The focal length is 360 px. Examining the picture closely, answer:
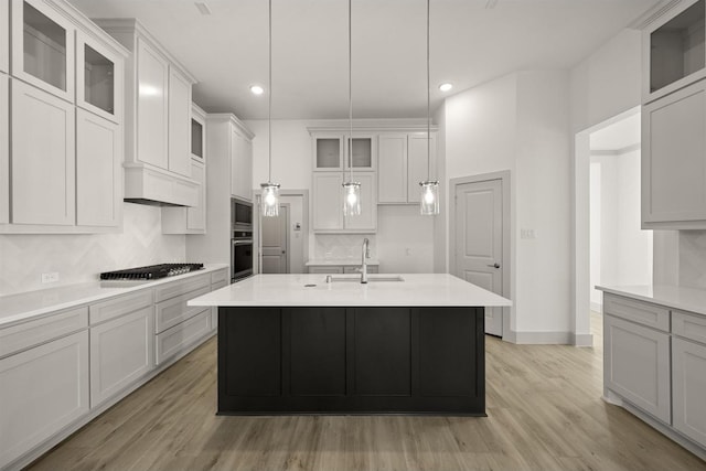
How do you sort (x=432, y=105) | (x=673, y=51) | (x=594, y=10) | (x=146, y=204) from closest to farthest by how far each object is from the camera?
(x=673, y=51) → (x=594, y=10) → (x=146, y=204) → (x=432, y=105)

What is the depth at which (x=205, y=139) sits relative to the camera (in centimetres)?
471

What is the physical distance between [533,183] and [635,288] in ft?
5.76

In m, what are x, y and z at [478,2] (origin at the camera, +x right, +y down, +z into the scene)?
(0.99, -1.84, 2.86)

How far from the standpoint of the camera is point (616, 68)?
3438 mm

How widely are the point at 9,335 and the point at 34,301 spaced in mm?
419

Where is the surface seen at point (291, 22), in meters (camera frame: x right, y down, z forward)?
(-0.53, -1.84, 3.12)

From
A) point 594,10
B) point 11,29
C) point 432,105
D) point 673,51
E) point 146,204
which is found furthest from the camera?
point 432,105

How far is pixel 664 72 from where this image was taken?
8.48ft

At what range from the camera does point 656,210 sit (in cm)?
258

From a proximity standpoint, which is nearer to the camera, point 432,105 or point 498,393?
point 498,393

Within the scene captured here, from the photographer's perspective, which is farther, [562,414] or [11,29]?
[562,414]

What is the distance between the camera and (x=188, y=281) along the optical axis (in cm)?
371

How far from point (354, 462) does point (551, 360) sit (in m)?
2.56

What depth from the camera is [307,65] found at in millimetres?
3912

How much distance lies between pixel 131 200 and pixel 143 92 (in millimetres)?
982

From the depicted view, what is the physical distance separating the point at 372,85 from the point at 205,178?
242 cm

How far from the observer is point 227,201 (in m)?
4.74

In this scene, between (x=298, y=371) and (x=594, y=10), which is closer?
(x=298, y=371)

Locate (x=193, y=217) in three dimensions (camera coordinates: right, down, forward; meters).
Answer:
(-1.93, -0.21, 4.38)

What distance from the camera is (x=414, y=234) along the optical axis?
5.62m

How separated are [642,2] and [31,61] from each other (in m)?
4.43

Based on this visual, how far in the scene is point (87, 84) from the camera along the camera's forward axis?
106 inches
